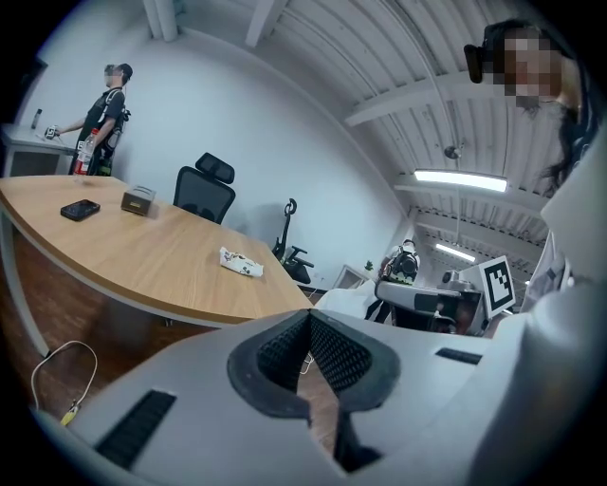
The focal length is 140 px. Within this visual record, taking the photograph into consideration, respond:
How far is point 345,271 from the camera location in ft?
9.569

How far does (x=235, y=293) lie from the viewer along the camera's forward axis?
0.341 m

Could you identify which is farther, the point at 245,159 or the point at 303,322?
the point at 245,159

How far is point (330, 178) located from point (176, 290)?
225.6cm

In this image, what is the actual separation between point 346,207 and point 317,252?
3.104 ft

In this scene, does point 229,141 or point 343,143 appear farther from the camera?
point 343,143

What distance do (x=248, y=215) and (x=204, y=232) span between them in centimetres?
113.3

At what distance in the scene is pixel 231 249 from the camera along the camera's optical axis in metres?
0.617

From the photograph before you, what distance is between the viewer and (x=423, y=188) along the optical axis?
2236mm

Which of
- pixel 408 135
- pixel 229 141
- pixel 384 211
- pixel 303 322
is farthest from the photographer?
pixel 384 211

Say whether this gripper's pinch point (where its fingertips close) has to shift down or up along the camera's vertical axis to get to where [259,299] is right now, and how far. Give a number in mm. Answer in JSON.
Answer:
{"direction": "down", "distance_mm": 112}

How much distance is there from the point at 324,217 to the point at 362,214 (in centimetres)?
94.4

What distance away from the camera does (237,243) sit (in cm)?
74.3

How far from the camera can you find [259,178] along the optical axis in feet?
5.351

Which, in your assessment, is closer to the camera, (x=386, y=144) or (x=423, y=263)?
(x=386, y=144)

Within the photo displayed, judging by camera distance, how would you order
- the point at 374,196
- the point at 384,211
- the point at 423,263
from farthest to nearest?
the point at 423,263, the point at 384,211, the point at 374,196

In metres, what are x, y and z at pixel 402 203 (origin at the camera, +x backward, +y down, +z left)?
(-3.288, -0.972, -2.541)

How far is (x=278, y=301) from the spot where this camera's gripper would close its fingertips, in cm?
34.5

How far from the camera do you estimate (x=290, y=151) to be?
5.528 ft

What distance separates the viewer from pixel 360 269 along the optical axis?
3.265 meters

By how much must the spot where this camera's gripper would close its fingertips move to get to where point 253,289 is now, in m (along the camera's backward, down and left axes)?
(-0.302, 0.095, 0.167)

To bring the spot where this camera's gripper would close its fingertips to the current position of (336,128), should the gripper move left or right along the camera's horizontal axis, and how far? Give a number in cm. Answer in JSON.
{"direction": "right", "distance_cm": 46.2}

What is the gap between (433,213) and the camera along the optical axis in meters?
3.217

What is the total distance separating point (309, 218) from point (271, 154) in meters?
1.045

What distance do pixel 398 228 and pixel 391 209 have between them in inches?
33.55

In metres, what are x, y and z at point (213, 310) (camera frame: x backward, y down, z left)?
(-0.247, 0.144, 0.188)

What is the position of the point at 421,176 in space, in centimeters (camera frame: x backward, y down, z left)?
(-157.4, -89.9, -161.0)
